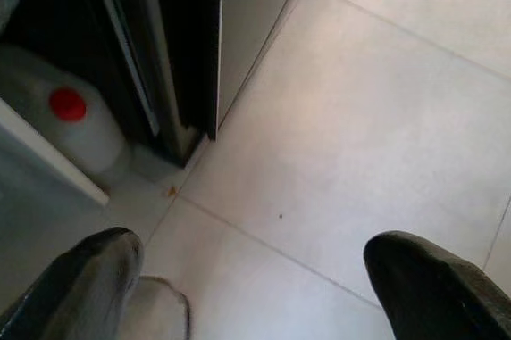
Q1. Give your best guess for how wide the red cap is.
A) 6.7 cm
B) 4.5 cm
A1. B) 4.5 cm

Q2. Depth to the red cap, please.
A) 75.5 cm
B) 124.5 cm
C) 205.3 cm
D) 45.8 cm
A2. D) 45.8 cm

